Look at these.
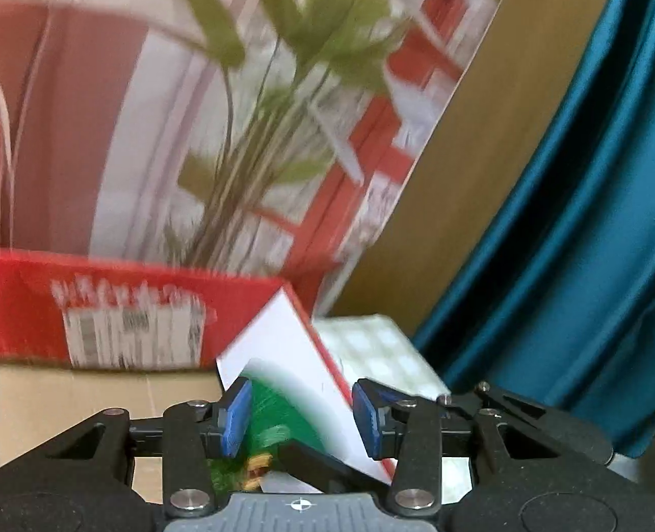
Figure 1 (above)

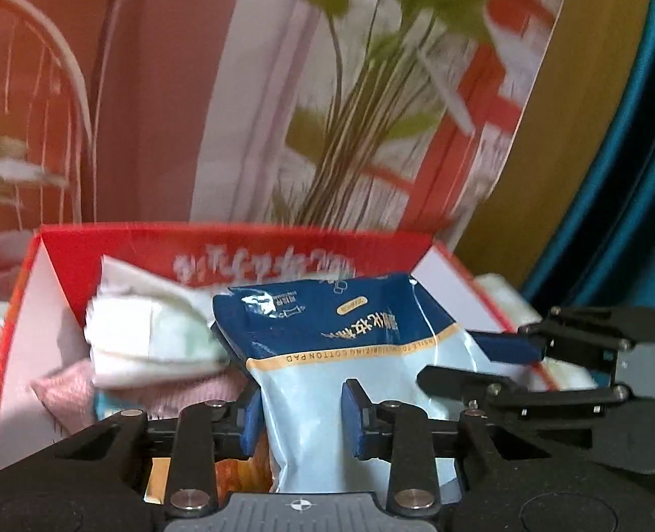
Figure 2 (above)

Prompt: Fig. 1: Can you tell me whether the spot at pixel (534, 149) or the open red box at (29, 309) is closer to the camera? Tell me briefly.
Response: The open red box at (29, 309) is in front.

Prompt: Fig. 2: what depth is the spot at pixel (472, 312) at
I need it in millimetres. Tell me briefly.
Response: It's about 262 mm away.

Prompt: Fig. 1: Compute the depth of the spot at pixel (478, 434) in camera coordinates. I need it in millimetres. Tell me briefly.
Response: 79 mm.

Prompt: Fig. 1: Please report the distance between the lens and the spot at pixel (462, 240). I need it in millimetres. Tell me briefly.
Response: Approximately 688 mm.

